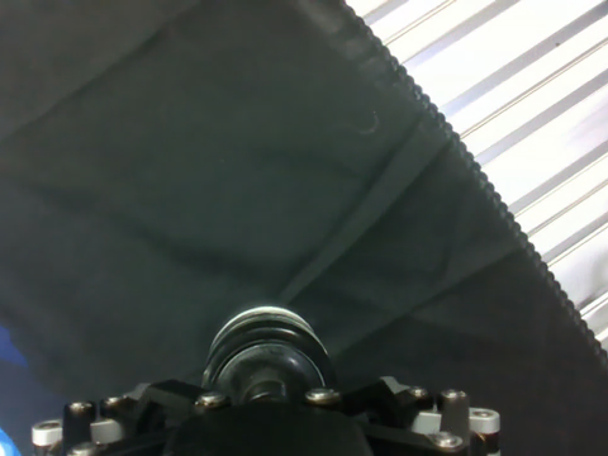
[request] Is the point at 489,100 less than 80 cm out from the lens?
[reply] yes
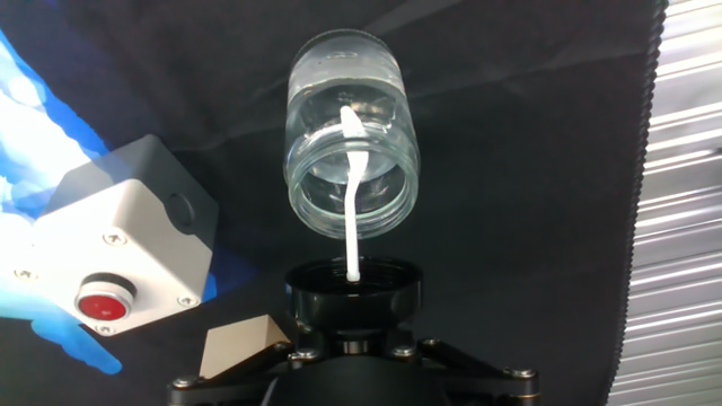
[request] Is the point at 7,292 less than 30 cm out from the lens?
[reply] no
